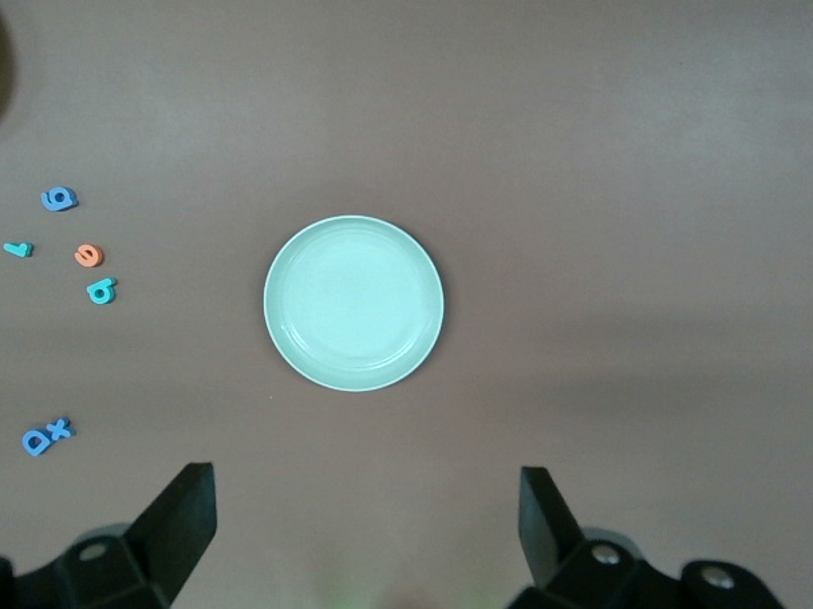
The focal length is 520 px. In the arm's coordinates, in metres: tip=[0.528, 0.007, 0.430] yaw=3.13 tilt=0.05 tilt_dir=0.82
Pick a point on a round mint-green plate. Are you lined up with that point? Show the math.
Round mint-green plate: pixel (354, 301)
Where the gripper would land: (405, 285)
Error right in the image ≈ -0.059 m
Error up in the image ≈ -0.020 m
Image right, in the arm's axes = (cos(yaw), sin(yaw)) = (cos(3.13), sin(3.13)) = (-1.000, 0.012)
Image up, in the arm's axes = (-sin(yaw), cos(yaw)) = (-0.012, -1.000)
Move = error right × image right + error up × image up = -0.059 × (-1.000, 0.012) + (-0.020) × (-0.012, -1.000) = (0.059, 0.019) m
Target = tip + move = (0.528, 0.007) + (0.059, 0.019) = (0.587, 0.026) m
Distance to move = √(0.059² + 0.019²) = 0.062 m
Lined up (within 0.02 m)? 0.062 ≥ 0.02, so no
